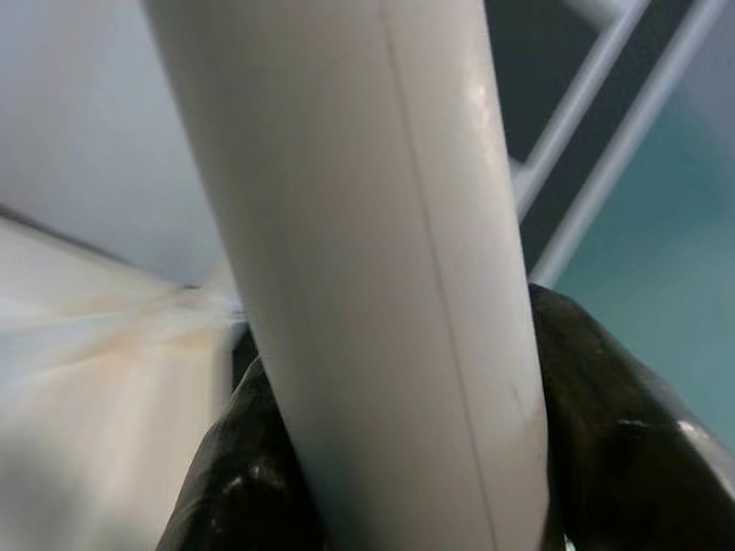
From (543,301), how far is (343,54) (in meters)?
0.045

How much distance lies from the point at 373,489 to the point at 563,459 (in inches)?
1.00

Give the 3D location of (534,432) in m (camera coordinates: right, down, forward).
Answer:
(0.021, 0.021, 0.059)

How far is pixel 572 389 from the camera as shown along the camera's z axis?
6.1 centimetres

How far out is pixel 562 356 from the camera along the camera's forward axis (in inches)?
2.41

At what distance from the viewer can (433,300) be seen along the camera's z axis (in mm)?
51

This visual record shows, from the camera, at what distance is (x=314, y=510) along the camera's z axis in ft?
0.201

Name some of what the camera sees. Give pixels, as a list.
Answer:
- leg (379, 288)

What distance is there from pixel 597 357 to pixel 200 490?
0.052 meters

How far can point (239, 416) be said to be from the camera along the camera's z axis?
6.3 centimetres

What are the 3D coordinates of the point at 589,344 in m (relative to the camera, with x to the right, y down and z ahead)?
(0.029, 0.010, 0.061)

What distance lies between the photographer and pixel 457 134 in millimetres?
54

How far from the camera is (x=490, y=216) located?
5.5 centimetres

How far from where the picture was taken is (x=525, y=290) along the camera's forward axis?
0.058m
